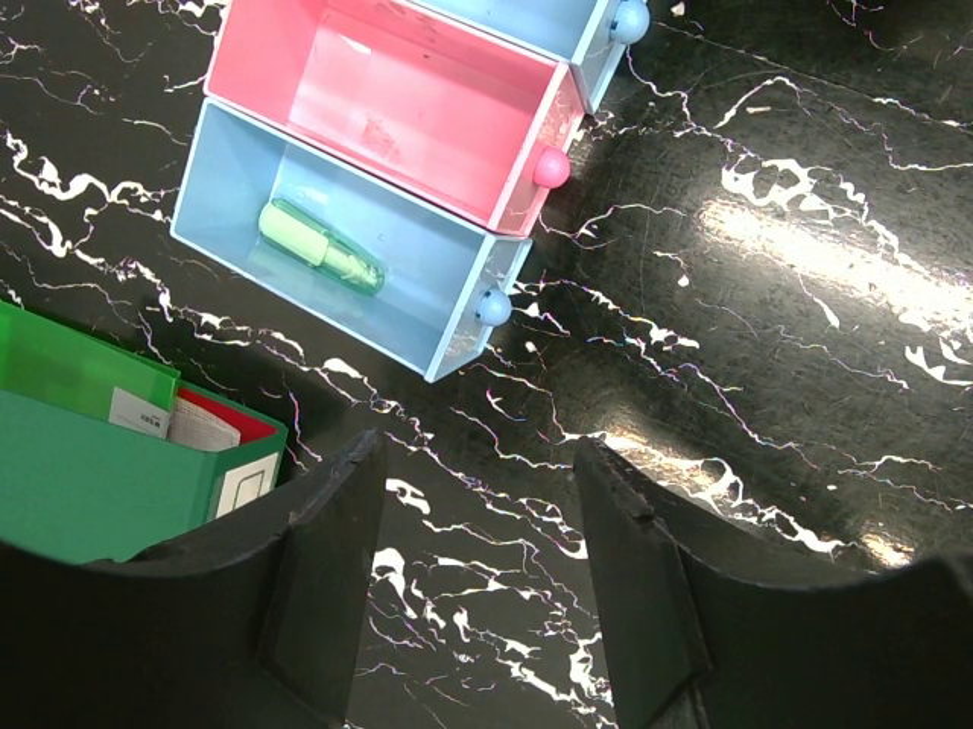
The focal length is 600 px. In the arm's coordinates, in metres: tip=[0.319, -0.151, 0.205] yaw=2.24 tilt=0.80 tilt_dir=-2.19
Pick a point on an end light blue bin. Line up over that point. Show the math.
End light blue bin: at (434, 310)
Where the gripper would land: (577, 369)
Gap right in the image ≈ -0.084 m
Gap up in the image ≈ 0.032 m
Image right, in the arm's axes = (cos(yaw), sin(yaw)) = (cos(2.24), sin(2.24)) = (-0.620, 0.784)
Image up, in the arm's axes = (-sin(yaw), cos(yaw)) = (-0.784, -0.620)
Move = gap right × image right + gap up × image up = -0.084 × (-0.620, 0.784) + 0.032 × (-0.784, -0.620) = (0.027, -0.086) m
Goal = tip + move = (0.319, -0.151) + (0.027, -0.086) = (0.346, -0.237) m
Length of the move = √(0.027² + (-0.086)²) = 0.090 m
Already lined up (within 0.02 m)? 0.090 ≥ 0.02, so no
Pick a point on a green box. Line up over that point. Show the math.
Green box: at (93, 489)
Where the gripper would land: (577, 369)
Gap right in the image ≈ -0.250 m
Gap up in the image ≈ -0.068 m
Image right, in the arm's axes = (cos(yaw), sin(yaw)) = (cos(2.24), sin(2.24)) = (-0.620, 0.784)
Image up, in the arm's axes = (-sin(yaw), cos(yaw)) = (-0.784, -0.620)
Move = gap right × image right + gap up × image up = -0.250 × (-0.620, 0.784) + (-0.068) × (-0.784, -0.620) = (0.208, -0.154) m
Goal = tip + move = (0.319, -0.151) + (0.208, -0.154) = (0.527, -0.305) m
Length of the move = √(0.208² + (-0.154)²) = 0.259 m
Already lined up (within 0.02 m)? 0.259 ≥ 0.02, so no
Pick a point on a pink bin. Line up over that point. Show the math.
Pink bin: at (444, 110)
Where the gripper would land: (577, 369)
Gap right in the image ≈ -0.077 m
Gap up in the image ≈ 0.143 m
Image right, in the arm's axes = (cos(yaw), sin(yaw)) = (cos(2.24), sin(2.24)) = (-0.620, 0.784)
Image up, in the arm's axes = (-sin(yaw), cos(yaw)) = (-0.784, -0.620)
Move = gap right × image right + gap up × image up = -0.077 × (-0.620, 0.784) + 0.143 × (-0.784, -0.620) = (-0.064, -0.149) m
Goal = tip + move = (0.319, -0.151) + (-0.064, -0.149) = (0.255, -0.300) m
Length of the move = √((-0.064)² + (-0.149)²) = 0.162 m
Already lined up (within 0.02 m)? 0.162 ≥ 0.02, so no
